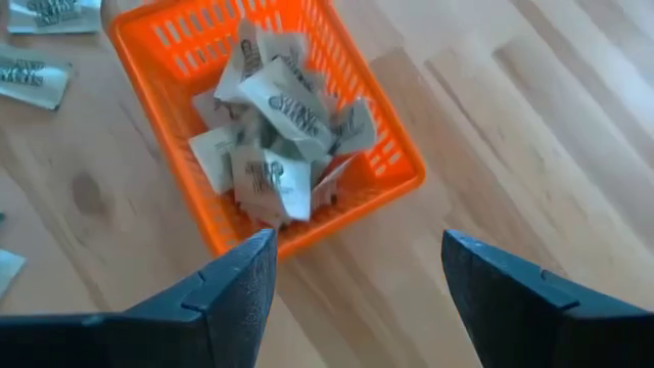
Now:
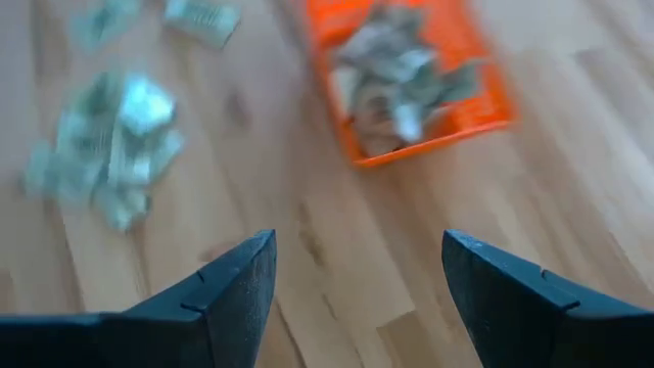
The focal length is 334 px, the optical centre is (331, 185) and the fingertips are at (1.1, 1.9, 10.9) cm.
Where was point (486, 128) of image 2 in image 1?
[402, 188]
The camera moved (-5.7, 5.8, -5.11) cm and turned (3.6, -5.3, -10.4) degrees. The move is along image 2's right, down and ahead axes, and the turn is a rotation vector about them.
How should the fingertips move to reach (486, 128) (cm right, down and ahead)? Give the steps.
Match in image 1: (402, 188)
Lens distortion: small
Corrected for the turn = (402, 188) rotated by (-3.6, 5.3, 10.4) degrees = (432, 225)
Shift in y = 225 − 128 = 97 px
Pixels from centre = 225 − 185 = 40 px
Depth = (focal length × move down − pixels from centre × move ahead) ÷ shift = (334 × 5.8 − 40 × (-5.11)) ÷ 97 = (1937.2 − (-204.4)) ÷ 97 = 2141.6 ÷ 97 = 22.1 cm
Right of the camera = (x − centre x) × depth ÷ focal length = (486 − 331) × 22.1 ÷ 334 = 10.3 cm
Down from the camera = (y − centre y) × depth ÷ focal length = (128 − 185) × 22.1 ÷ 334 = -3.8 cm
Offset = (right, down, depth) − fingertips = (10.3, -3.8, 22.1) − (1.1, 1.9, 10.9) = (9.2, -5.7, 11.2) cm
Between the fingers? no
